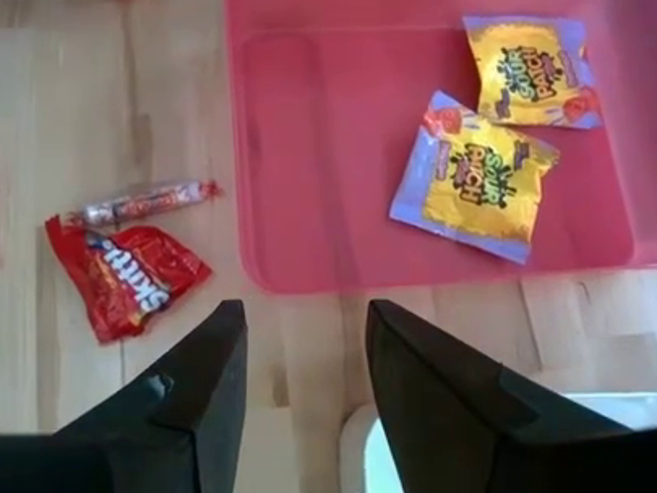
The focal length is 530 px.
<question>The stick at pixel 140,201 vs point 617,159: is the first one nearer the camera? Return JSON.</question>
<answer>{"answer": true}</answer>
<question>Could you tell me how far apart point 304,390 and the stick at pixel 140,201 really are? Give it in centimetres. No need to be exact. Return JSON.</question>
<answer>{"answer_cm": 14}</answer>
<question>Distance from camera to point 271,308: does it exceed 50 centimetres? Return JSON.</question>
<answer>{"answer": false}</answer>
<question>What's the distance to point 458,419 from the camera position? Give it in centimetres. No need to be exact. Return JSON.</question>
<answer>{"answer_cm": 7}</answer>
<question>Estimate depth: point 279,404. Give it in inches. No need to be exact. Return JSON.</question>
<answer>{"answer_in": 11}</answer>
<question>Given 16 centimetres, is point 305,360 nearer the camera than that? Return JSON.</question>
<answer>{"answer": false}</answer>
